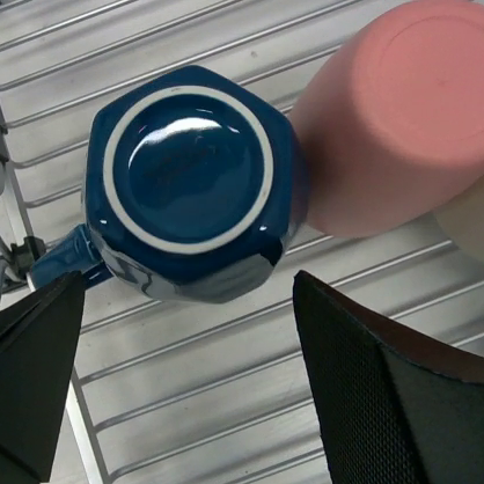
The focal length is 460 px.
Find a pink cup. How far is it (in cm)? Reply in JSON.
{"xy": [420, 102], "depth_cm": 12.9}
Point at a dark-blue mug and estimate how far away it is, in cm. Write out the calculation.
Pixel: (197, 187)
Opposite edges: (147, 294), (235, 83)
Size in pixels = √((235 − 147)² + (294 − 83)²) = 229 px
Real size ≈ 6.6 cm
Depth = focal length × real size / size in pixels = 460 × 6.6 / 229 = 13.3 cm
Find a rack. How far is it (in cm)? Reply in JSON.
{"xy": [189, 397], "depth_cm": 26.5}
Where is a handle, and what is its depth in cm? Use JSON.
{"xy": [77, 254], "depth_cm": 16.9}
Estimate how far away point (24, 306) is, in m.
0.118
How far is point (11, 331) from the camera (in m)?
0.099
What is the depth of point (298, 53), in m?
0.292
